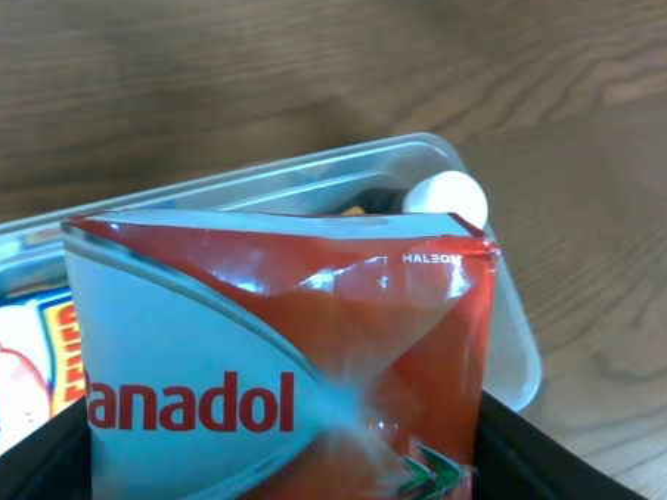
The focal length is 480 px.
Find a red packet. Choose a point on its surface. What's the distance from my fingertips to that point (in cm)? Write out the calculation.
Where the fingertips would meet: at (268, 404), depth ≈ 9.5 cm
Red packet: at (285, 329), depth ≈ 6.8 cm
Forward = object depth - fingertip depth = 6.8 - 9.5 = -2.7 cm
Right of the fingertips ≈ 0.3 cm
Down from the fingertips ≈ -2.0 cm
Total distance = √(forward² + right² + down²) = √((-2.7)² + 0.3² + (-2.0)²) = 3.4 cm
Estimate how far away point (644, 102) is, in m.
0.434
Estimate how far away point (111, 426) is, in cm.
6.8
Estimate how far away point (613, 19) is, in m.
0.450
